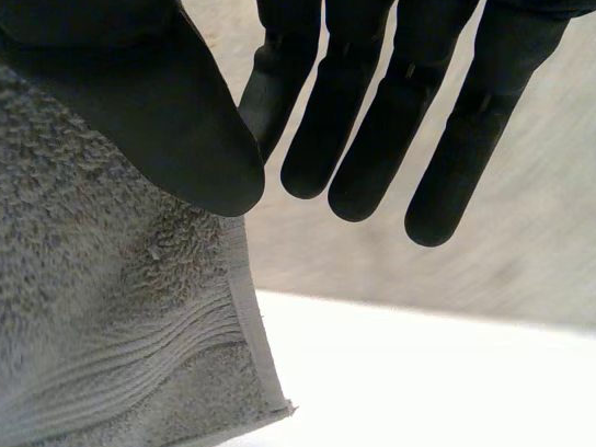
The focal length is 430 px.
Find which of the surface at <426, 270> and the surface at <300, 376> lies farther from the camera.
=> The surface at <426, 270>
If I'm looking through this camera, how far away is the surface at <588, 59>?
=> 502 mm
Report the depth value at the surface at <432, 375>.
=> 426 mm
